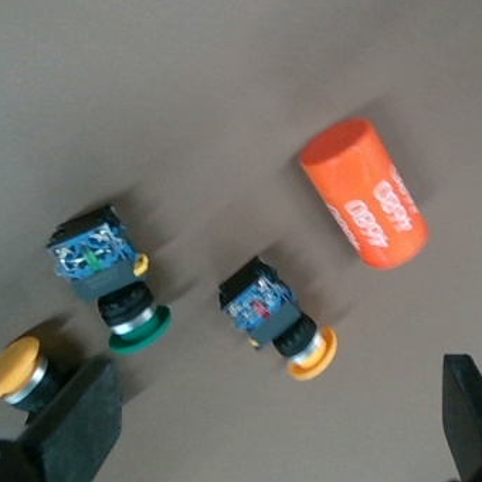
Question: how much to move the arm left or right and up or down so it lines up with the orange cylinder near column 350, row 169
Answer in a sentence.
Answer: The in-plane displacement between the gripper axis and the orange cylinder near column 350, row 169 amounts to 0.027 metres right and 0.046 metres up.

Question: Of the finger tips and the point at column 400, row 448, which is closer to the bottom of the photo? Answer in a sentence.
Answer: The point at column 400, row 448 is closer to the bottom edge than the finger tips.

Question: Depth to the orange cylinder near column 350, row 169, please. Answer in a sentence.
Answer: Measured from the camera, the orange cylinder near column 350, row 169 is 0.297 metres away.

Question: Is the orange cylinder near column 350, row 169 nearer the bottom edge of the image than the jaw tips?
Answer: No.

